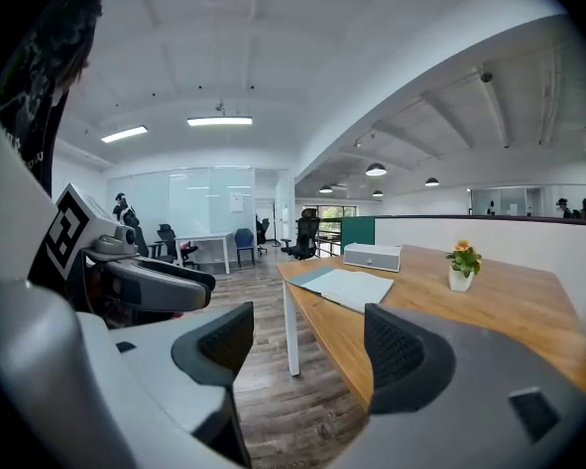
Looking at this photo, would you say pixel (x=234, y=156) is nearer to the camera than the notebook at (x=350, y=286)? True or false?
False.
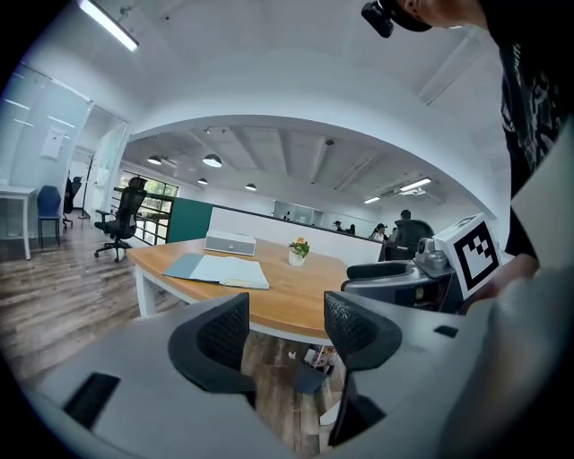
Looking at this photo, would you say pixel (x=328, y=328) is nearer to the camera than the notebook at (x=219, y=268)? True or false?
True.
